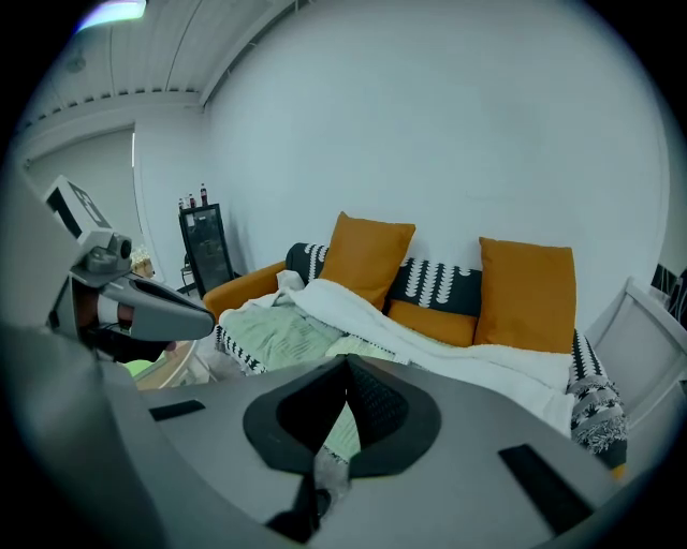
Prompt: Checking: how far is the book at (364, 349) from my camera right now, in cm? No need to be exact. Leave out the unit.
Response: 52

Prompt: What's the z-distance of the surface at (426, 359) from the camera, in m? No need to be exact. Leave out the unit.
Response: 0.45

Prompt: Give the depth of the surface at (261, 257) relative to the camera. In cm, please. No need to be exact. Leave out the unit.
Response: 151

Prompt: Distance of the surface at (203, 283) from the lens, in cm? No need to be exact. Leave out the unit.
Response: 132

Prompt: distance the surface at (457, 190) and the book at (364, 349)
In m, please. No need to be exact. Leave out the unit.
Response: 0.69

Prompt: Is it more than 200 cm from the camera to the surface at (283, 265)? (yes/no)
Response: no

